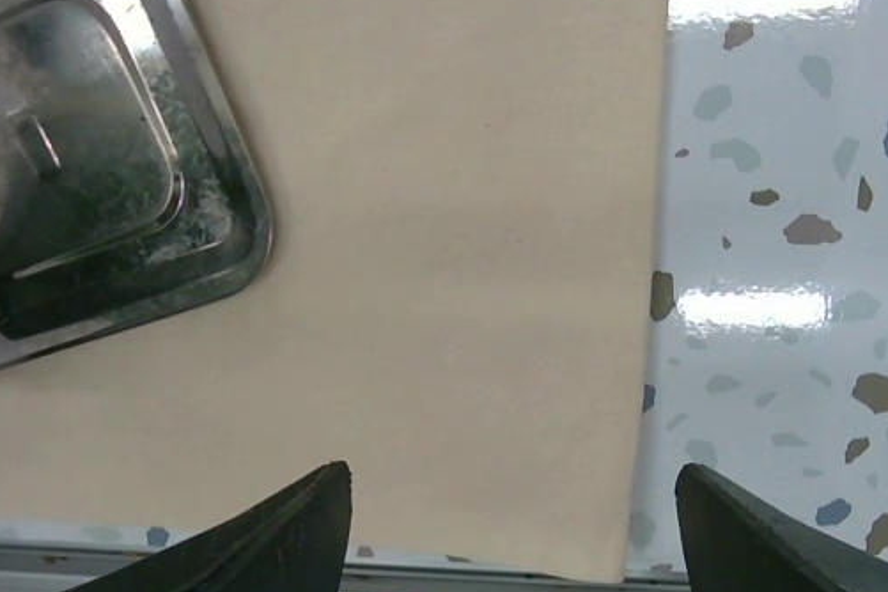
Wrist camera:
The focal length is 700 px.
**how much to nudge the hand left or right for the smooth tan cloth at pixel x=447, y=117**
2.6cm left, approximately.

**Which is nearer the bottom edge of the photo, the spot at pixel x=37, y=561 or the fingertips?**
The spot at pixel x=37, y=561 is nearer the bottom of the photo than the fingertips.

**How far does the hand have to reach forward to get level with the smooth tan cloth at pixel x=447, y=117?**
Roughly 17.0cm.

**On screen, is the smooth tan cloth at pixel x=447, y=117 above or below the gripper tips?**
The smooth tan cloth at pixel x=447, y=117 appears above the gripper tips in the camera image.

